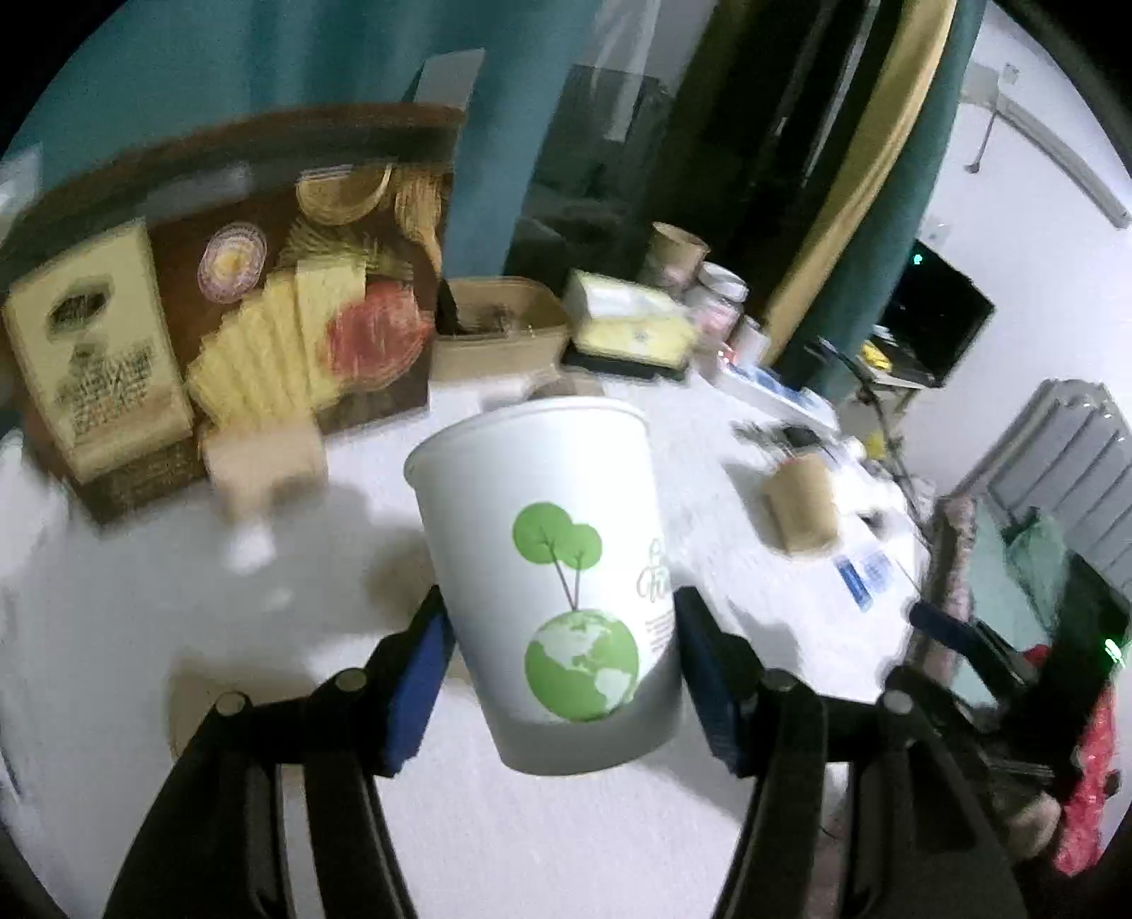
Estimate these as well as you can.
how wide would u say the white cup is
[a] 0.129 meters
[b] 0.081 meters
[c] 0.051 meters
c
